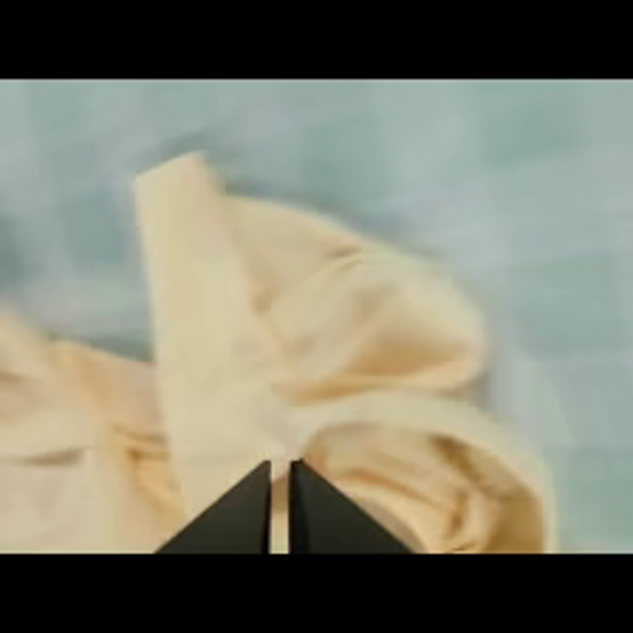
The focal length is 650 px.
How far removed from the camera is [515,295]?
0.949 feet

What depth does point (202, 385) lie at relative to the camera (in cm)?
34.4

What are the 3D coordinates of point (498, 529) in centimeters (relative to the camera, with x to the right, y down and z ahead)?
(10.5, 8.4, 30.4)

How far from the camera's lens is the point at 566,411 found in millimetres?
288

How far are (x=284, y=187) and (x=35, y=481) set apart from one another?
242 millimetres

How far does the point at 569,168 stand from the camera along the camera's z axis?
274 mm

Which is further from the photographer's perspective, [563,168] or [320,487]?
[563,168]

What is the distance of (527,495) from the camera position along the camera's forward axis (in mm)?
296

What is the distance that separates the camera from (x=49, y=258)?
39.8 centimetres

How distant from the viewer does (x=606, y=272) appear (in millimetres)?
274

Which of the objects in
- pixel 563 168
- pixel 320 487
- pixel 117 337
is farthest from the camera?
pixel 117 337

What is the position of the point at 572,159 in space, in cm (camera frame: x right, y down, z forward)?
(12.5, -8.1, 27.4)

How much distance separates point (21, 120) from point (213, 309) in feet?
0.574

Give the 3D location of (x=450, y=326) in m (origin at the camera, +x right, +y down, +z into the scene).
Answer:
(0.081, -0.012, 0.300)

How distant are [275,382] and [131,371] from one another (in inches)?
3.85

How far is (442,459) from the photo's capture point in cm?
30.6

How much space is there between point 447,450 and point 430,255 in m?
0.092

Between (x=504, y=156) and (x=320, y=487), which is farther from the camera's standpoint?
(x=504, y=156)

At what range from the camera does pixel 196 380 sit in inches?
13.57

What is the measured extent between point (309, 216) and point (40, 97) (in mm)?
184

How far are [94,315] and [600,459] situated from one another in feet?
0.918

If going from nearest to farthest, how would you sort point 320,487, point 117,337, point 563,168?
1. point 320,487
2. point 563,168
3. point 117,337
